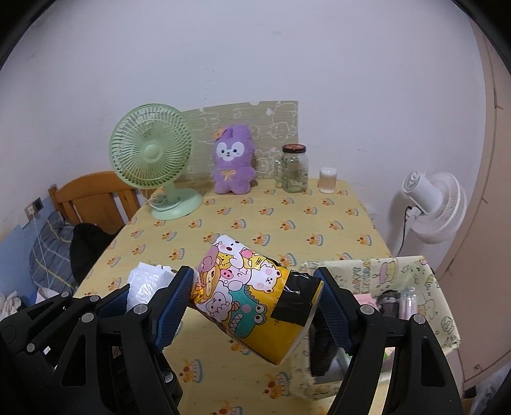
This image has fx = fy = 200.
how wide the purple plush bunny at column 233, row 175 is? Use a full sentence.
To grasp the purple plush bunny at column 233, row 175, the gripper must open about 11.7 centimeters.

